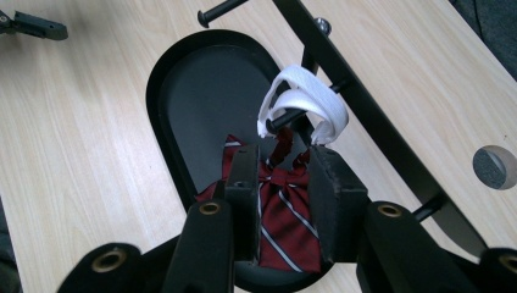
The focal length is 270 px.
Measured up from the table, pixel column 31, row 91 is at 0.0 inches.
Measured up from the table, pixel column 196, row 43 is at 0.7 inches.
